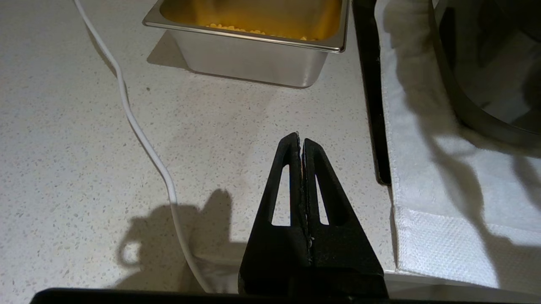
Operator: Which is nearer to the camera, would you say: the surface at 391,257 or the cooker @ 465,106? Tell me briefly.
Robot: Depth-wise, of the surface at 391,257 and the cooker @ 465,106, the nearer is the surface at 391,257.
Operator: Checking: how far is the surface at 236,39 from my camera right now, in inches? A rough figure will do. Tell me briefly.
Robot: Measured from the camera, the surface at 236,39 is 13 in away.
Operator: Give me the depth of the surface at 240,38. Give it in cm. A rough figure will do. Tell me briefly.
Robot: The surface at 240,38 lies at roughly 33 cm from the camera.
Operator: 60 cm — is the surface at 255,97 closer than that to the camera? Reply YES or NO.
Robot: YES
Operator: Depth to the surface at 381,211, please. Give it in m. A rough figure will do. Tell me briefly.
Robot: The estimated depth of the surface at 381,211 from the camera is 0.31 m.
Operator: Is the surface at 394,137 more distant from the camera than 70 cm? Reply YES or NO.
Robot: NO
